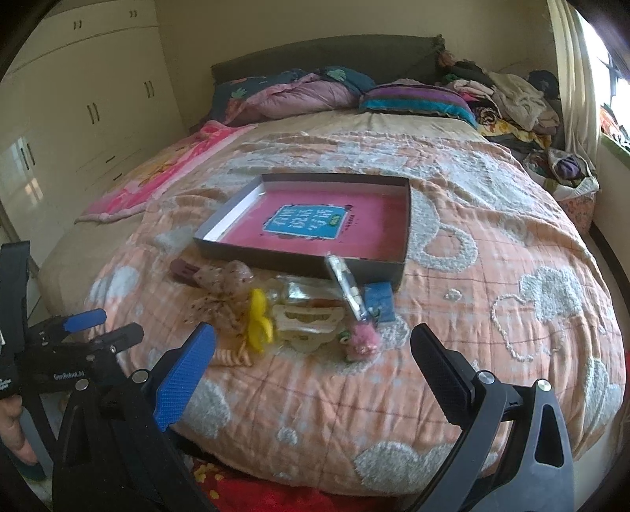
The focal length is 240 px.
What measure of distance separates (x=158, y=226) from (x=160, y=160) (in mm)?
896

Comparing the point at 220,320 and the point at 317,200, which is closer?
the point at 220,320

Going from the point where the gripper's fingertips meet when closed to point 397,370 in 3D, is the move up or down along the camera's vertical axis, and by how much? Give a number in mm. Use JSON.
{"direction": "down", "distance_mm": 69}

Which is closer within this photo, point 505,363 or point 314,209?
point 505,363

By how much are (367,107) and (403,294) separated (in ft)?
3.734

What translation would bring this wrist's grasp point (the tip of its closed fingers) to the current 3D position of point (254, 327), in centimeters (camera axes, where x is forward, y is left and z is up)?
(10.6, 6.1, -3.4)

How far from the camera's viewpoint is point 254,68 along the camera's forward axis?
1.683 m

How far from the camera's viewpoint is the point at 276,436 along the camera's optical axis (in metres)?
0.182

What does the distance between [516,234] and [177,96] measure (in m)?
3.262

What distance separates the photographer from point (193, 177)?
68.4 centimetres

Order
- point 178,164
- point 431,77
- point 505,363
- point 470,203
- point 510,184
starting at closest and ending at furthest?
1. point 505,363
2. point 470,203
3. point 510,184
4. point 178,164
5. point 431,77

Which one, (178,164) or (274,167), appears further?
(178,164)

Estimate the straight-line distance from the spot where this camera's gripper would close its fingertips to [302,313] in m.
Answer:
0.115

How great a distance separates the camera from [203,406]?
0.208m

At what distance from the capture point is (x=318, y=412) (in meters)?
0.188

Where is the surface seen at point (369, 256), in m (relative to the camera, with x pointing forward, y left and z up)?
(0.305, -0.072, 0.003)

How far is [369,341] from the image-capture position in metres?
0.202

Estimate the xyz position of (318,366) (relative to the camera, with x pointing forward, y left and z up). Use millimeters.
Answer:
(219, -5, -105)

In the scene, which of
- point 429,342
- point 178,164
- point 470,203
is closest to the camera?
point 429,342

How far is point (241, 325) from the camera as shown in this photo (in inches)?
9.59

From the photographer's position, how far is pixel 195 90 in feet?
6.586

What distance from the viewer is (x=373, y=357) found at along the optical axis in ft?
0.703

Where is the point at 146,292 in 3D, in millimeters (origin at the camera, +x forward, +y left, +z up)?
(323, 272, -55)

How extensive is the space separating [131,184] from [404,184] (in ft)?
3.570

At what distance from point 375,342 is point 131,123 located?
2800mm

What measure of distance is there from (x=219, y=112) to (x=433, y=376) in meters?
1.612

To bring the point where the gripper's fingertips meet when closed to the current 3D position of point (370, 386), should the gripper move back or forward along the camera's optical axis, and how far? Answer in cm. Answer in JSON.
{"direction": "forward", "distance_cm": 6.7}
